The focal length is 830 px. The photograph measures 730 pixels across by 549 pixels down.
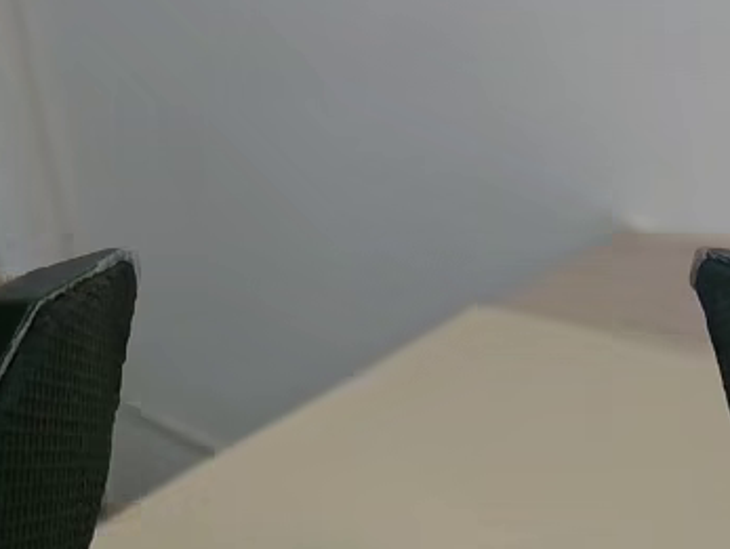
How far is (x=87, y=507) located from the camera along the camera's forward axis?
8.3cm

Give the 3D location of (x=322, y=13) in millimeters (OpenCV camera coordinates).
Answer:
(-41, -258, 801)

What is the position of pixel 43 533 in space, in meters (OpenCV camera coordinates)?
(-0.028, 0.022, 0.072)

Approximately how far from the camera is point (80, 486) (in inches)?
3.18

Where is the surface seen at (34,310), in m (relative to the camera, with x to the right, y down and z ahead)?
(-0.030, 0.003, 0.074)

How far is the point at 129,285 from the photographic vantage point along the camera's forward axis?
102 millimetres

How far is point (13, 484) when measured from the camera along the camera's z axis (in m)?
0.067

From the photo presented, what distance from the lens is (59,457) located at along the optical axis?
7.6 centimetres

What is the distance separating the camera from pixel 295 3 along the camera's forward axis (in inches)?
31.96

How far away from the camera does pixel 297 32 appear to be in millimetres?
824

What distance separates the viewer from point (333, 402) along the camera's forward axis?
0.500 m

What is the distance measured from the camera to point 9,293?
7.9 cm
